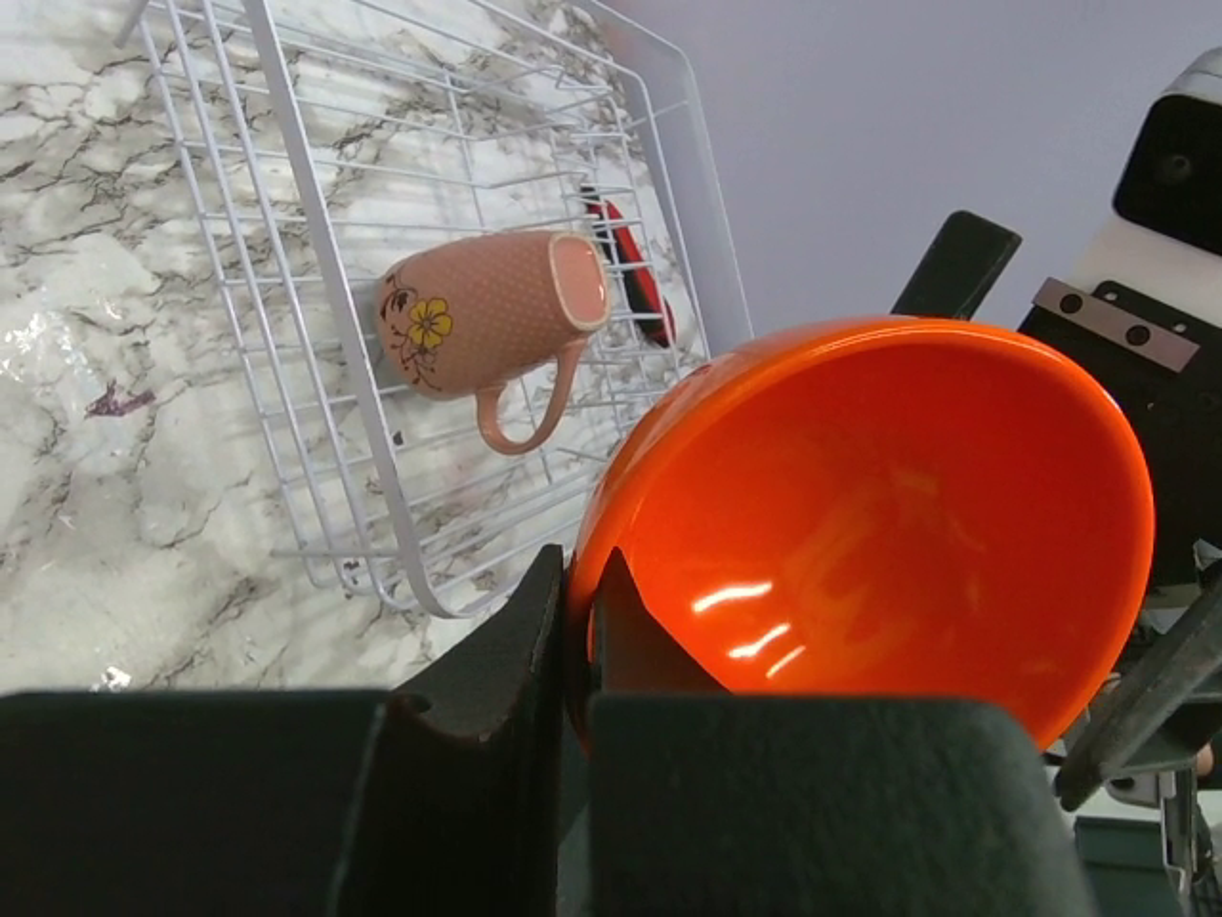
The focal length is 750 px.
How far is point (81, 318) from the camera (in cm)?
29.5
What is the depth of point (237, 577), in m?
0.334
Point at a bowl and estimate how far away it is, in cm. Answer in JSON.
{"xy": [879, 516], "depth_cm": 17.7}
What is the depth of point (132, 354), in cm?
30.9
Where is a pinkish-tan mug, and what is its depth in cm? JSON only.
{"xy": [487, 310], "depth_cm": 35.8}
